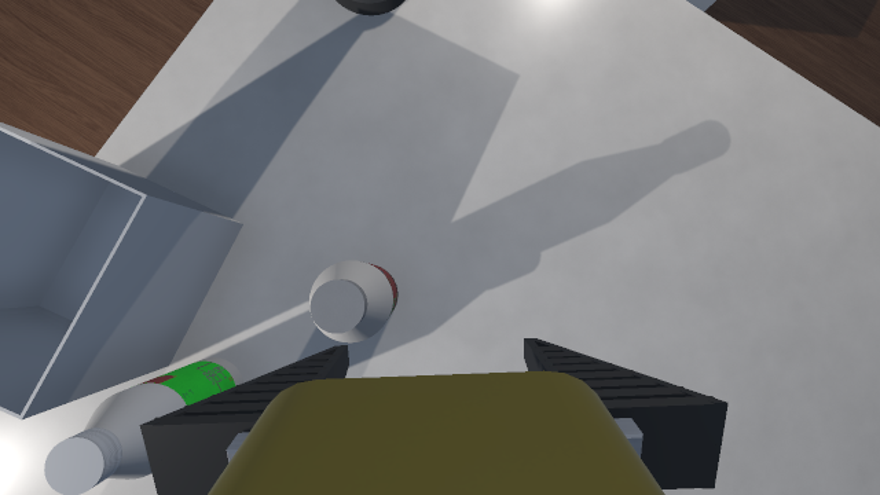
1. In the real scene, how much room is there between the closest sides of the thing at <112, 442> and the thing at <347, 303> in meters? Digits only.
0.11
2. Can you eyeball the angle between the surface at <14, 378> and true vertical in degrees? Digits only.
0
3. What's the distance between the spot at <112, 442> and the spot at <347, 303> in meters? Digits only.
0.15
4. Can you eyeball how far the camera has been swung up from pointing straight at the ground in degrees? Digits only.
6
